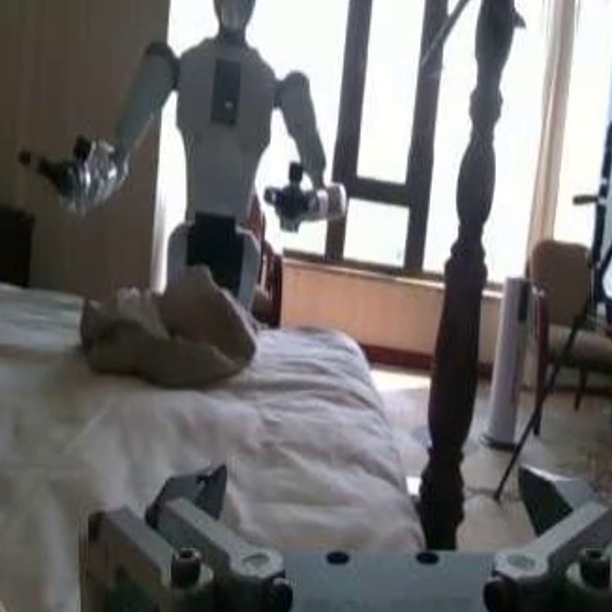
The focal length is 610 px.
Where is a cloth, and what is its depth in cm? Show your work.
Location: (214, 331)
Edge pixels: (89, 362), (242, 311)
Size in pixels = sqrt((242 - 89)^2 + (362 - 311)^2) = 161 px
Physical size: about 30.0 cm
Distance from the camera = focal length * physical size / size in pixels = 610 * 30.0 / 161 = 113.7 cm
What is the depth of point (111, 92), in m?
3.330
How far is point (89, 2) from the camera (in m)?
3.307
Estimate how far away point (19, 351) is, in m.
1.122
